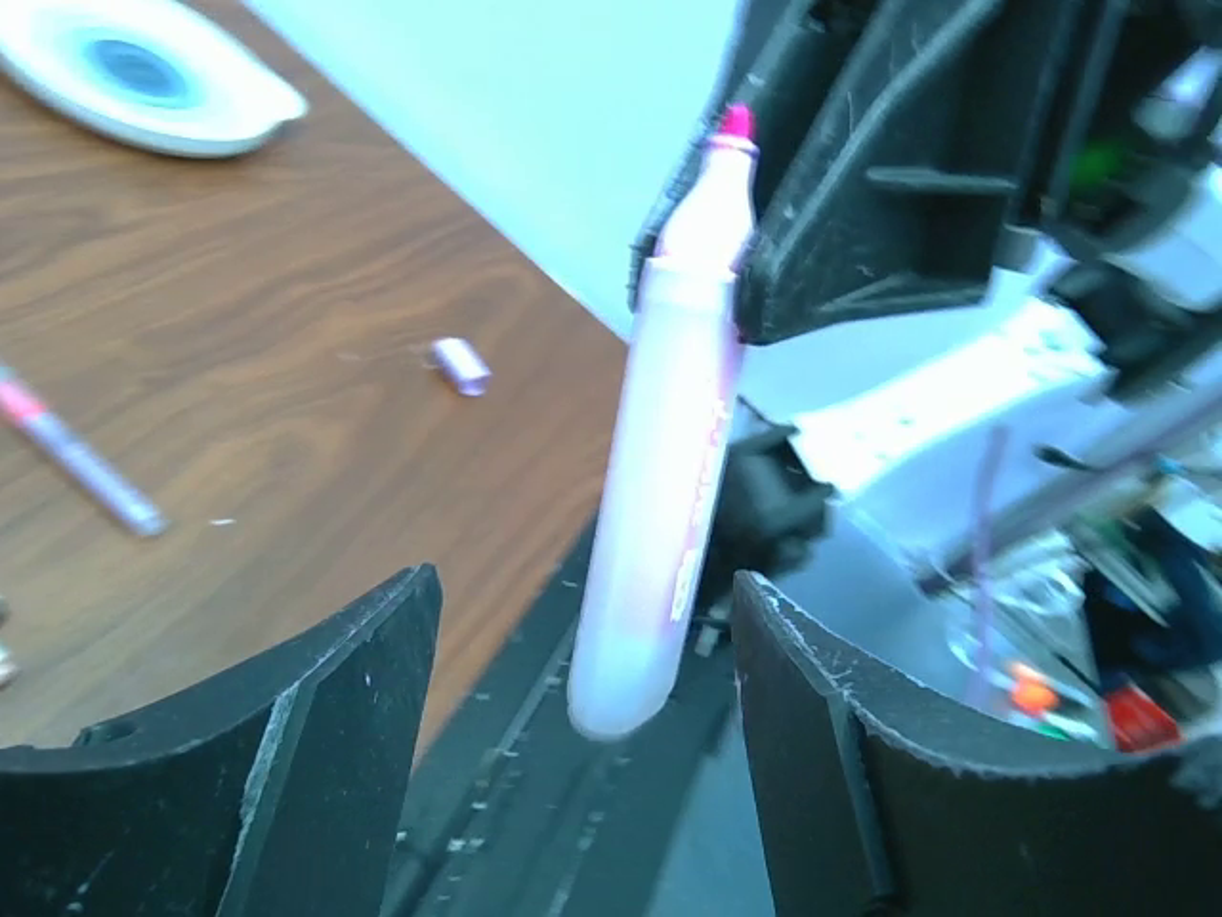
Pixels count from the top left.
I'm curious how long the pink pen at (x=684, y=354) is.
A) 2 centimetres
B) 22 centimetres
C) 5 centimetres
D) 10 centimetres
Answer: D
